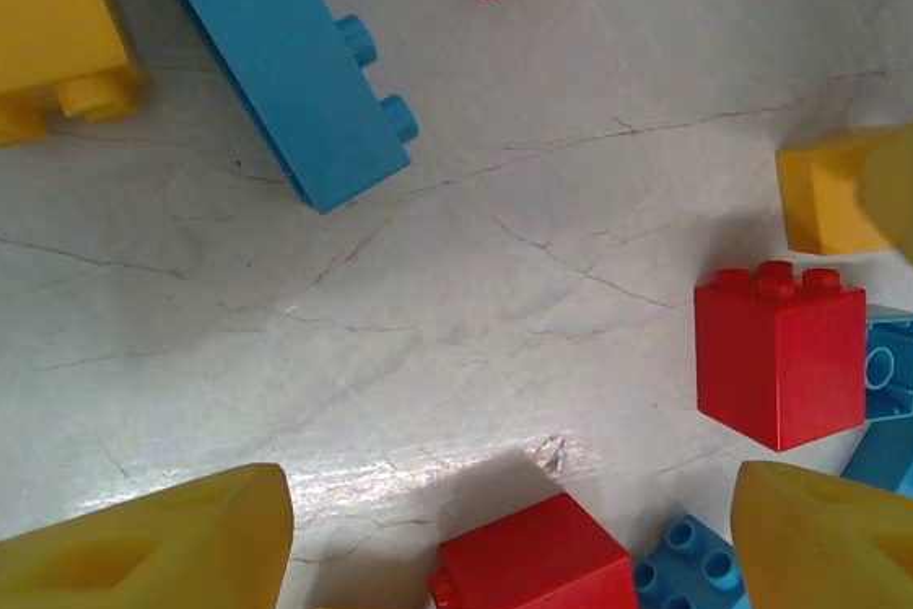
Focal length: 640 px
From the image, the width of the red cube @ (780, 339) is estimated at 0.04 meters.
The picture puts the red cube @ (780, 339) at a depth of 0.16 meters.
